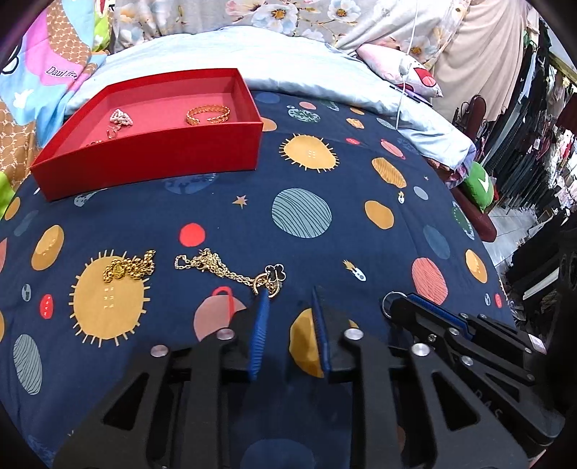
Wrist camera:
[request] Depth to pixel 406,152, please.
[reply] approximately 0.33 meters
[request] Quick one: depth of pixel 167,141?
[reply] approximately 0.14 meters
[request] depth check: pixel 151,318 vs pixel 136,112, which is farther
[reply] pixel 136,112
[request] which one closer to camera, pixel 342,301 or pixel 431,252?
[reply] pixel 342,301
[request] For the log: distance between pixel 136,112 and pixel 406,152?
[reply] approximately 0.45 meters
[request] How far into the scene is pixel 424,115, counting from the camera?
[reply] approximately 0.48 meters
